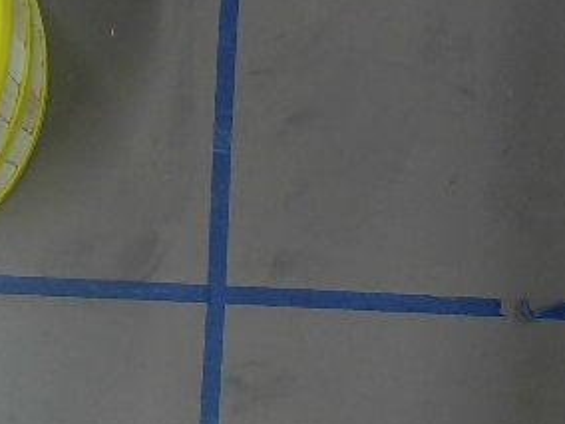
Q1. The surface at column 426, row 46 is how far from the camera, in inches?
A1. Close to 20.1 in.

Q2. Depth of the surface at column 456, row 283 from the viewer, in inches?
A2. Estimated at 20.0 in.

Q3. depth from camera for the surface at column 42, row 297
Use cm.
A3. That's 47.9 cm.

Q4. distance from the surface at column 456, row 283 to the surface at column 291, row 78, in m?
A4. Best guess: 0.141 m.

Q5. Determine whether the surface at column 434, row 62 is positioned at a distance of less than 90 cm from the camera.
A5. yes

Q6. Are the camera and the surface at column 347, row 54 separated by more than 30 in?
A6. no

